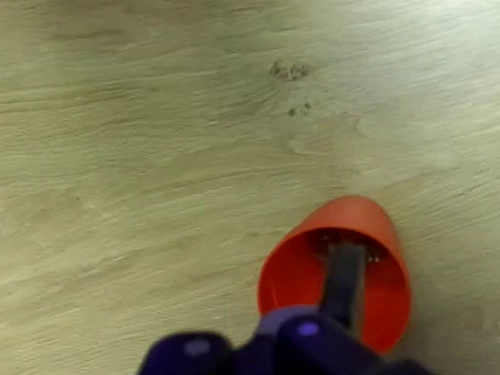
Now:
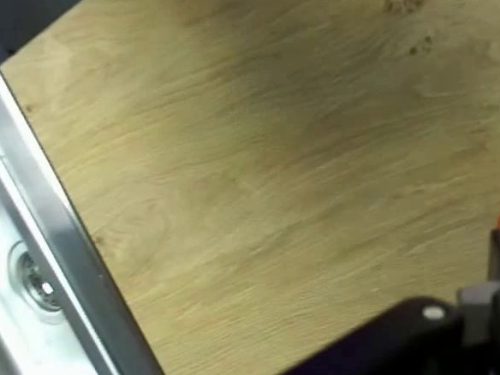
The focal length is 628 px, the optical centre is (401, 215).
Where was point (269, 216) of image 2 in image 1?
[113, 239]
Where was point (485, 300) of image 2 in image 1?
on the gripper
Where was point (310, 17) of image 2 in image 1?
[195, 61]
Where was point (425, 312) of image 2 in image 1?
on the gripper
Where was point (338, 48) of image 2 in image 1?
[219, 95]
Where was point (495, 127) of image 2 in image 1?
[354, 187]
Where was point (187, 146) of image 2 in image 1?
[25, 158]
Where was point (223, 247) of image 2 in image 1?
[51, 265]
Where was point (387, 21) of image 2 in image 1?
[272, 82]
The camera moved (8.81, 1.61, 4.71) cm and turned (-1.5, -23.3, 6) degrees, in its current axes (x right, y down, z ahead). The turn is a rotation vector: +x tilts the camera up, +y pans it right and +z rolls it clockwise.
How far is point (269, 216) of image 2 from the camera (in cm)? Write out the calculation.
In image 1: (113, 239)
Lens distortion: small
With the camera's turn undone = (113, 239) rotated by (1.5, 23.3, -6) degrees = (389, 235)
Disparity in x = 389 − 269 = 120 px
Pixels from centre = 389 − 401 = -12 px
Depth = (focal length × move right − pixels from centre × move ahead) / disparity = (628 × 8.81 − (-12) × 4.71) / 120 = (5532.68 − (-56.52)) / 120 = 5589.2 / 120 = 46.6 cm
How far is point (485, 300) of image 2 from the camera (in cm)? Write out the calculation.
In image 1: it moves with the camera, so can't triangulate
Depth ≈ 13.7 cm
